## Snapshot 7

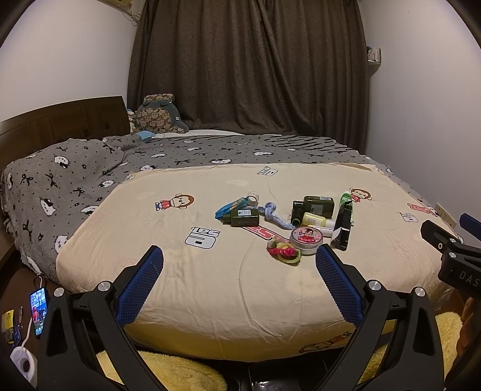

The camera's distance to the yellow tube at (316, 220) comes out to 40 centimetres.
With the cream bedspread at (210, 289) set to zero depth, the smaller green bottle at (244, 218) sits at 14 centimetres.
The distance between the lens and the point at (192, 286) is 28 centimetres.
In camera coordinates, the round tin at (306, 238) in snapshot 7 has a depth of 34 centimetres.
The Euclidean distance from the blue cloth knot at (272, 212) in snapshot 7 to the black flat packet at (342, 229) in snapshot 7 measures 17 centimetres.
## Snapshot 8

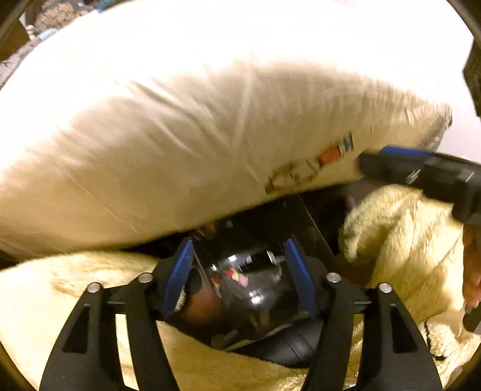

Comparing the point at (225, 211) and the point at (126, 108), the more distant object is the point at (225, 211).
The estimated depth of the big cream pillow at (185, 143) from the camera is 11 centimetres.
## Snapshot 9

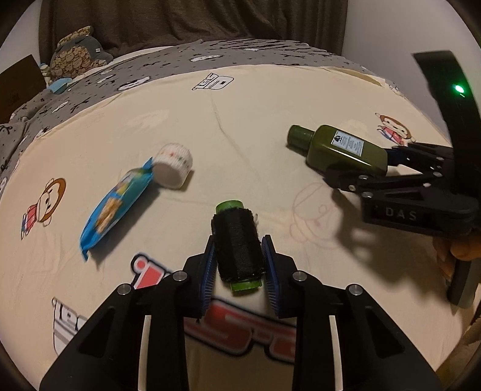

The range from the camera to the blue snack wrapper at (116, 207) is 11 centimetres.
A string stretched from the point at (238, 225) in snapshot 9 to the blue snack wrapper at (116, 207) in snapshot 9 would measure 9 centimetres.
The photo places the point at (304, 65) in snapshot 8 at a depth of 10 centimetres.
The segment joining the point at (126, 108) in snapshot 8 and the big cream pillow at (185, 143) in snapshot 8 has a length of 5 centimetres.
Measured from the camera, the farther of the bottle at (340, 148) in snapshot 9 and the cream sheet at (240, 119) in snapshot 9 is the cream sheet.
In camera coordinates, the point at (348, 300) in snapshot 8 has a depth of 6 centimetres.
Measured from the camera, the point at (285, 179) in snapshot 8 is 22 centimetres away.
